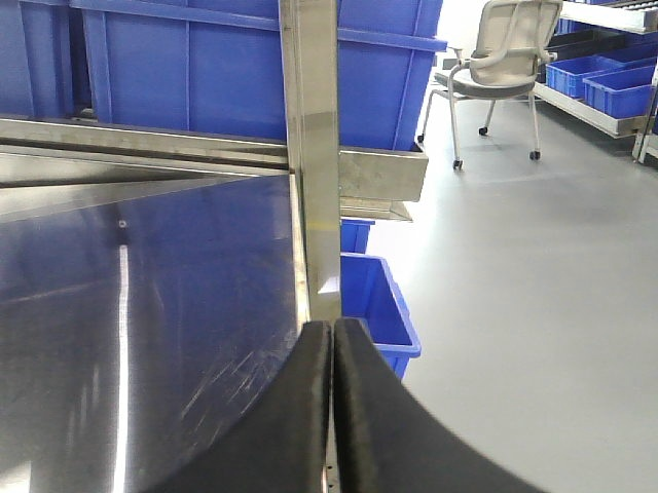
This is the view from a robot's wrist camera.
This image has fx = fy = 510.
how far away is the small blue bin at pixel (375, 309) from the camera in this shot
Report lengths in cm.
Looks like 122.5 centimeters.
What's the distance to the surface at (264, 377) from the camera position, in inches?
I'd estimate 12.8 inches.
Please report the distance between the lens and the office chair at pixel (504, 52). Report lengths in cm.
259.8 centimeters.
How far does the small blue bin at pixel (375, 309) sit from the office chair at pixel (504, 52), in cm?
~191.9 centimeters
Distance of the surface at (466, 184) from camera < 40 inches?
nope
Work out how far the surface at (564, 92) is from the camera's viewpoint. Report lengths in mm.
3391 millimeters or so.
